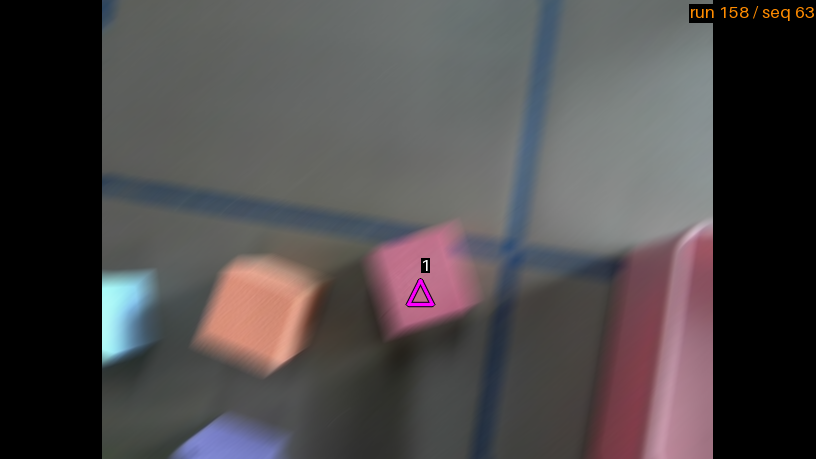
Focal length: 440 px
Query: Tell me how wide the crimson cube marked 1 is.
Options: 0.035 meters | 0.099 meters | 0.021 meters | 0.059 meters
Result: 0.059 meters
